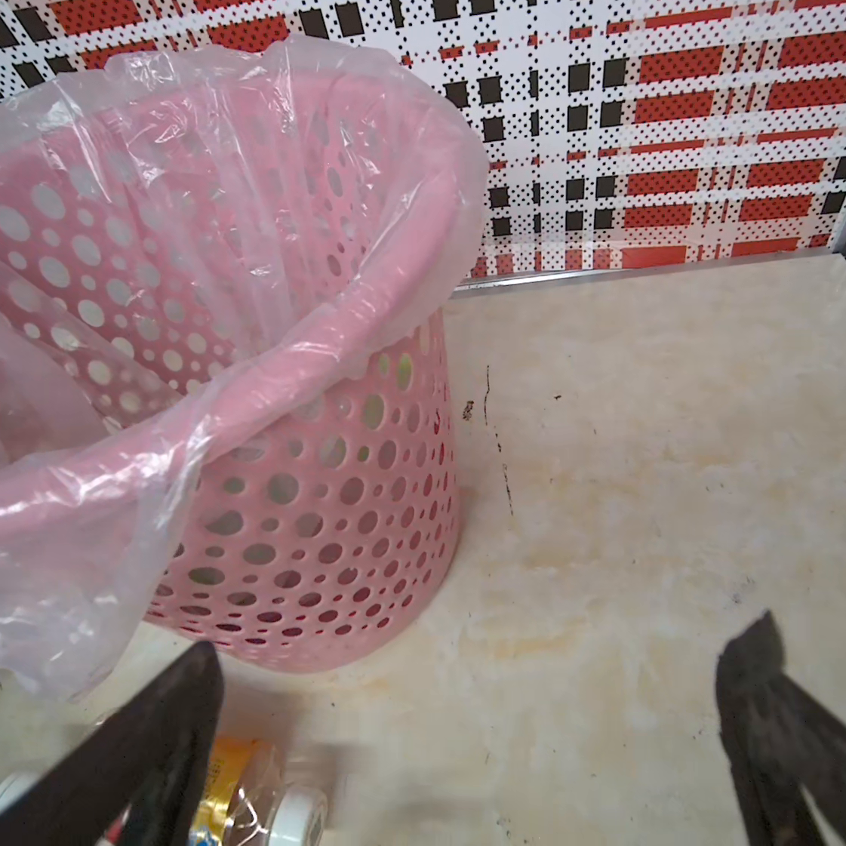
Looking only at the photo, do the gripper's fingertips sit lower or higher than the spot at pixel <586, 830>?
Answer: Higher
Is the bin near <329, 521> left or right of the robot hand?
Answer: Left
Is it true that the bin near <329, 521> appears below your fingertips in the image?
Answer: No
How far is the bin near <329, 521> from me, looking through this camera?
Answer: 8.1 inches
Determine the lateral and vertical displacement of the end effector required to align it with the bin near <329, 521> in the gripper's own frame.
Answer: Left 2.1 inches, down 1.9 inches
